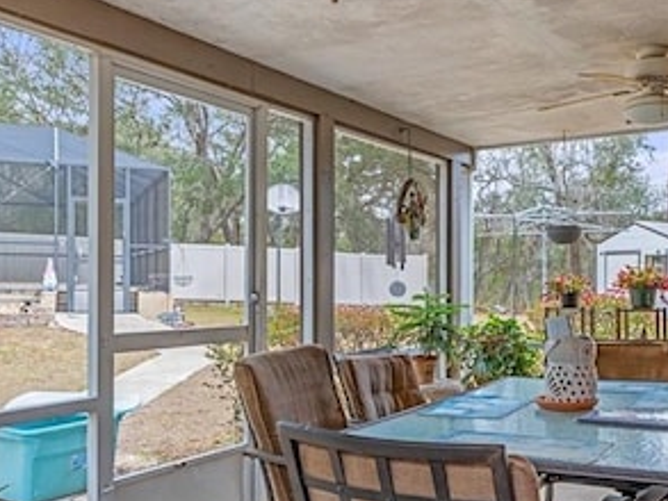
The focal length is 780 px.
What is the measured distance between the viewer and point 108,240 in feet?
10.9

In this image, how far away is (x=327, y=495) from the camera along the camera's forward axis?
5.45ft

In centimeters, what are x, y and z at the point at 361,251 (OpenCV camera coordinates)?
(18, 1, 504)

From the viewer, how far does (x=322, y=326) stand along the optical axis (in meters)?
4.50

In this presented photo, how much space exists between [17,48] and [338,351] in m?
2.46

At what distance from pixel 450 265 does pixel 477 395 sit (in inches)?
114

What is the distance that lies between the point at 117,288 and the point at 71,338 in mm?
296

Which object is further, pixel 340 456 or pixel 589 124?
pixel 589 124

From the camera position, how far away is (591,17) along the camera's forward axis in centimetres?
335

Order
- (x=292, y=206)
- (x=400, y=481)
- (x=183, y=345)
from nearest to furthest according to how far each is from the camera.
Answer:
(x=400, y=481) < (x=183, y=345) < (x=292, y=206)

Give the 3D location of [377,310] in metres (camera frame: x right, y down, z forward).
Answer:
(0.30, 0.41, 5.19)

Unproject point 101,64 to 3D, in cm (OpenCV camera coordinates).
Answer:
(-95, -76, 332)

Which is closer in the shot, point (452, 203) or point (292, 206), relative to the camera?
point (292, 206)

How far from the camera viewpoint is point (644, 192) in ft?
18.9

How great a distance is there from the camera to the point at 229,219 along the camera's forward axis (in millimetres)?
3999

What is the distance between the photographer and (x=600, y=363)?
4052 mm

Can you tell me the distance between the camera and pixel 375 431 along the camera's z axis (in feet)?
8.57

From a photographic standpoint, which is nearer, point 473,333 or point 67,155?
point 67,155

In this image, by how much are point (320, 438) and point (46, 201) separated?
1.97m

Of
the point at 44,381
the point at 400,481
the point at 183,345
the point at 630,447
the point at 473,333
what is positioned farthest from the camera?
the point at 473,333

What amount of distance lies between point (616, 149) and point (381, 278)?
2.16 m

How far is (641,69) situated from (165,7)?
7.26ft

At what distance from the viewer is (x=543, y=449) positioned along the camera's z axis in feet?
7.40
